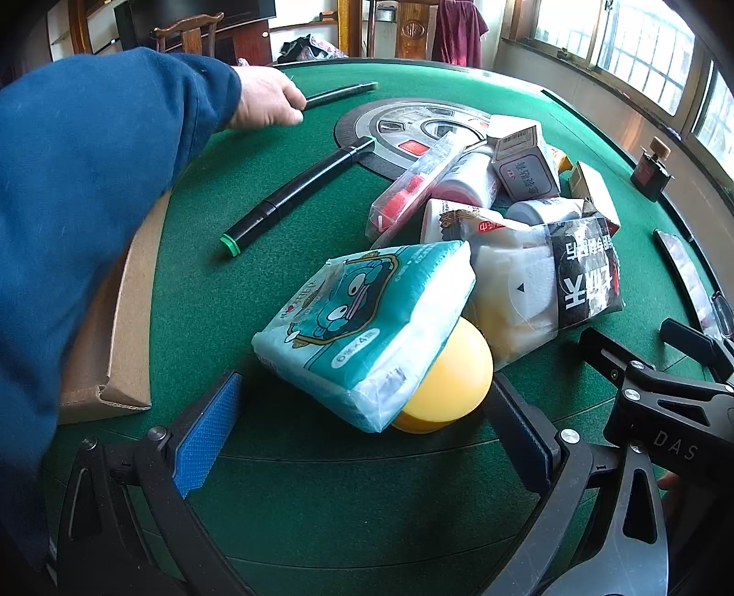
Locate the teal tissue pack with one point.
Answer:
(367, 321)

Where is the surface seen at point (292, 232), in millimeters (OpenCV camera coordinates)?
(-42, -40, 160)

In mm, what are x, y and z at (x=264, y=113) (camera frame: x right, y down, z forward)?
(-78, -147, 179)

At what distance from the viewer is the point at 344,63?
435 mm

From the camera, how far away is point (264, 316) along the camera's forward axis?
130 millimetres

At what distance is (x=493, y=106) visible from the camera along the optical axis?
0.310 meters

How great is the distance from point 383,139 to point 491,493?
26.1cm

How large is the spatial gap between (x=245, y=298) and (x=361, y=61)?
585 millimetres

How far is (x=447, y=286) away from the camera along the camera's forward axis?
3.28 inches

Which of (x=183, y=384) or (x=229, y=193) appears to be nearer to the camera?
(x=183, y=384)

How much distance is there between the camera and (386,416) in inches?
2.61

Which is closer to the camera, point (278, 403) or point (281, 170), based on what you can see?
point (278, 403)

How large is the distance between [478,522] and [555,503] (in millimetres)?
60

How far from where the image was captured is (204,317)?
13.0cm

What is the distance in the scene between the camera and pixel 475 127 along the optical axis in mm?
250

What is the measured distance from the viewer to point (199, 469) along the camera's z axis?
0.215 feet

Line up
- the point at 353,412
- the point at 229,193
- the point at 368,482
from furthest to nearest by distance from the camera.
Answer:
1. the point at 229,193
2. the point at 368,482
3. the point at 353,412

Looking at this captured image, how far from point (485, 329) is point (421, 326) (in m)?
0.044
